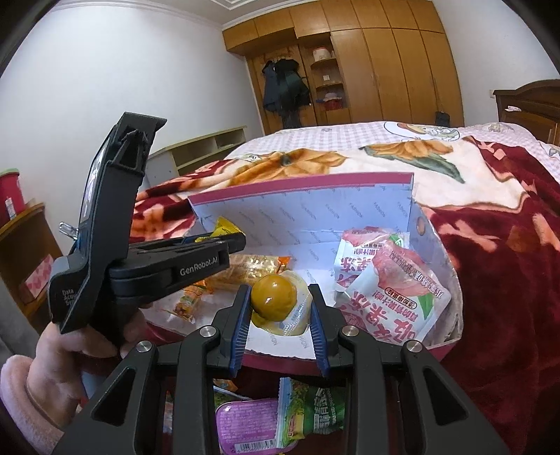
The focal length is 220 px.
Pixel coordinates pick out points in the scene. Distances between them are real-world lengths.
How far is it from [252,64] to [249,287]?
389.2 centimetres

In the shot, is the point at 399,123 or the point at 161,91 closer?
the point at 399,123

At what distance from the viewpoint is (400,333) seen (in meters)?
0.119

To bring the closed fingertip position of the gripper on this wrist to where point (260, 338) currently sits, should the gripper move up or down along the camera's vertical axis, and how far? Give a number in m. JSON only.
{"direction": "down", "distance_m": 0.057}

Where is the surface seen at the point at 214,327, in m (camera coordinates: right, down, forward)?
(-0.027, 0.038, 0.079)

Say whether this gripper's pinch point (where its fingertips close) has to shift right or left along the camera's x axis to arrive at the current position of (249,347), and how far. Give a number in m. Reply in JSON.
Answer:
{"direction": "left", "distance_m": 0.029}

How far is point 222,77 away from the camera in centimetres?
221.8

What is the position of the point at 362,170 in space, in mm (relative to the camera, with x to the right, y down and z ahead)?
(197, -156, 476)

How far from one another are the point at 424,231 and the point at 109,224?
0.807 feet

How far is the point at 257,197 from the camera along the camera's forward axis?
0.247 m

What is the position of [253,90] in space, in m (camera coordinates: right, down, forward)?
(-0.456, -2.376, 2.952)

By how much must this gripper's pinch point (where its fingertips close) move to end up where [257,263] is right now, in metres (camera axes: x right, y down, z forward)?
(-0.026, -0.006, 0.102)

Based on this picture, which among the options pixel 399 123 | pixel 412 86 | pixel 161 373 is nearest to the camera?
pixel 161 373

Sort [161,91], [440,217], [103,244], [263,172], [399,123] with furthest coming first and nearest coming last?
[161,91] > [399,123] > [263,172] > [440,217] > [103,244]

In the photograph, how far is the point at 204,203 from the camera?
0.268 metres

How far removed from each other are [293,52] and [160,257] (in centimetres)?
365.5

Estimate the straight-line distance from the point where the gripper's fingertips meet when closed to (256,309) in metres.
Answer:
0.026

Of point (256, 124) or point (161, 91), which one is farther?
point (256, 124)

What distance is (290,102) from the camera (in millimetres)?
2796

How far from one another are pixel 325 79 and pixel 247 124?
54.11 inches

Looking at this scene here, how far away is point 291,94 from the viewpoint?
267.9 cm

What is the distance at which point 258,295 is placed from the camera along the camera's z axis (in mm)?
107

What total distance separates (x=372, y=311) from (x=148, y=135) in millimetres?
181

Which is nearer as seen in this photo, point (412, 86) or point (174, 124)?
point (174, 124)

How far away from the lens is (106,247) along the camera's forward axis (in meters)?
0.082

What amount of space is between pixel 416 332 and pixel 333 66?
3.408m

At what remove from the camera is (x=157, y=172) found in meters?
1.351
